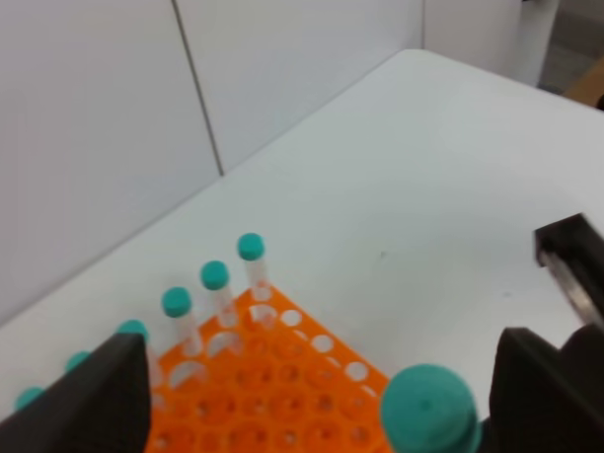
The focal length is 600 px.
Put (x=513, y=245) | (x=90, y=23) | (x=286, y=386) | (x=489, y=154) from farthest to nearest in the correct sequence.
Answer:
(x=489, y=154), (x=513, y=245), (x=90, y=23), (x=286, y=386)

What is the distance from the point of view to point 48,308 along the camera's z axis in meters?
0.59

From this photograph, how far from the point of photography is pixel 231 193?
0.69 meters

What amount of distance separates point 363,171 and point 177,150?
21.3 cm

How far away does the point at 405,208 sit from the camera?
25.34 inches

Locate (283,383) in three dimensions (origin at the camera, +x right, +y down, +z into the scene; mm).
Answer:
(-13, 112, 432)

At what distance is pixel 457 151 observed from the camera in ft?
2.32

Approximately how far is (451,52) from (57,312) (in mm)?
735

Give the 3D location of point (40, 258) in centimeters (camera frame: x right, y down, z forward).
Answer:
(-25.1, 3.0, 58.2)

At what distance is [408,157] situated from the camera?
2.317 ft

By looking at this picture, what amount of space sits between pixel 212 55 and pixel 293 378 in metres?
0.35

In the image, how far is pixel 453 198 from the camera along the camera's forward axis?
646 millimetres

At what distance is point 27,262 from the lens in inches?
22.56

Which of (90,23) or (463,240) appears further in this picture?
(463,240)

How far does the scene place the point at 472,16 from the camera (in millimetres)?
989

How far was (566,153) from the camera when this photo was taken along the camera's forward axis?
2.257 ft

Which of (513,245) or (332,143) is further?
(332,143)

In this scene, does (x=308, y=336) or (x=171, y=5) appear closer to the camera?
(x=308, y=336)

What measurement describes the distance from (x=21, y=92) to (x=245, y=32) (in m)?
0.24

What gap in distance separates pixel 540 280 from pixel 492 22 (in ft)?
2.15

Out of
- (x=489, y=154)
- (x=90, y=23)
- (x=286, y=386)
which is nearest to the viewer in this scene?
(x=286, y=386)

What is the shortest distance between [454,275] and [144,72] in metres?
0.35

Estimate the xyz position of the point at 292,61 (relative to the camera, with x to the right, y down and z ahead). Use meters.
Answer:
(-0.011, -0.196, 0.711)
